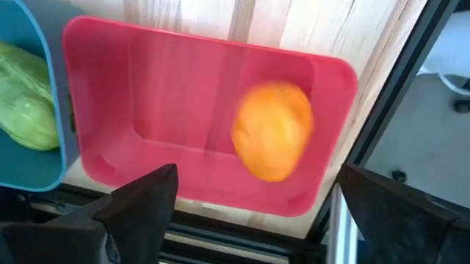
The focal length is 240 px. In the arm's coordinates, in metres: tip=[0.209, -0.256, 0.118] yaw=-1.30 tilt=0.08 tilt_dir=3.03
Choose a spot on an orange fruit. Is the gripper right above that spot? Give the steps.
Orange fruit: at (273, 123)
Spot straight below the gripper: (254, 123)
Error right in the picture ≈ 0.013 m
Error up in the picture ≈ 0.001 m
Picture right, in the arm's axes = (cos(yaw), sin(yaw)) = (cos(-1.30), sin(-1.30)) = (0.267, -0.964)
Picture up, in the arm's axes = (-sin(yaw), cos(yaw)) = (0.964, 0.267)
Move = error right · picture right + error up · picture up = 0.013 · (0.267, -0.964) + 0.001 · (0.964, 0.267) = (0.004, -0.012) m
Target = tip + move = (0.209, -0.256) + (0.004, -0.012) = (0.213, -0.268) m
Distance to move = √(0.004² + (-0.012)²) = 0.013 m
Lined up (within 0.02 m)? 0.013 < 0.02, so yes
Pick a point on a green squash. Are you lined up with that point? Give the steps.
Green squash: at (26, 105)
Spot straight below the gripper: (254, 123)
Error right in the picture ≈ -0.169 m
Error up in the picture ≈ 0.011 m
Picture right, in the arm's axes = (cos(yaw), sin(yaw)) = (cos(-1.30), sin(-1.30)) = (0.267, -0.964)
Picture up, in the arm's axes = (-sin(yaw), cos(yaw)) = (0.964, 0.267)
Move = error right · picture right + error up · picture up = -0.169 · (0.267, -0.964) + 0.011 · (0.964, 0.267) = (-0.035, 0.166) m
Target = tip + move = (0.209, -0.256) + (-0.035, 0.166) = (0.174, -0.090) m
Distance to move = √((-0.035)² + 0.166²) = 0.170 m
Lined up (within 0.02 m)? 0.170 ≥ 0.02, so no
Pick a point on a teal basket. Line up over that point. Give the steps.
Teal basket: at (33, 18)
Spot straight below the gripper: (254, 123)
Error right in the picture ≈ -0.122 m
Error up in the picture ≈ 0.067 m
Picture right, in the arm's axes = (cos(yaw), sin(yaw)) = (cos(-1.30), sin(-1.30)) = (0.267, -0.964)
Picture up, in the arm's axes = (-sin(yaw), cos(yaw)) = (0.964, 0.267)
Move = error right · picture right + error up · picture up = -0.122 · (0.267, -0.964) + 0.067 · (0.964, 0.267) = (0.032, 0.135) m
Target = tip + move = (0.209, -0.256) + (0.032, 0.135) = (0.241, -0.121) m
Distance to move = √(0.032² + 0.135²) = 0.139 m
Lined up before the move (within 0.02 m)? 0.139 ≥ 0.02, so no
